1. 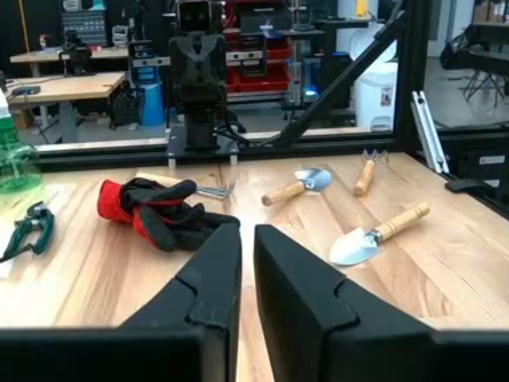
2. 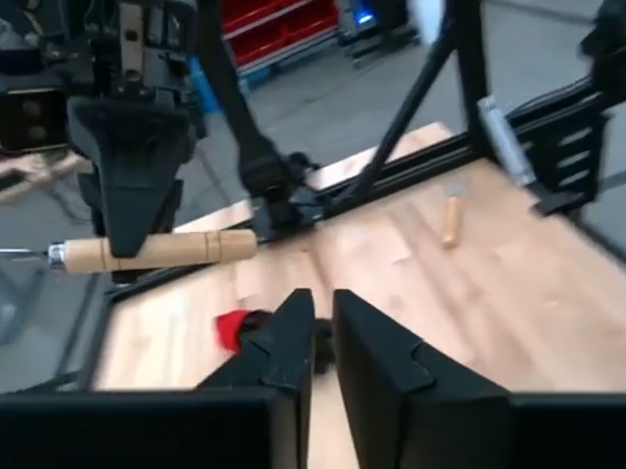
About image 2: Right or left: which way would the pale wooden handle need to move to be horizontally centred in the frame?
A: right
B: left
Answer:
A: right
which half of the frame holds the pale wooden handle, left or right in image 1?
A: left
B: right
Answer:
B: right
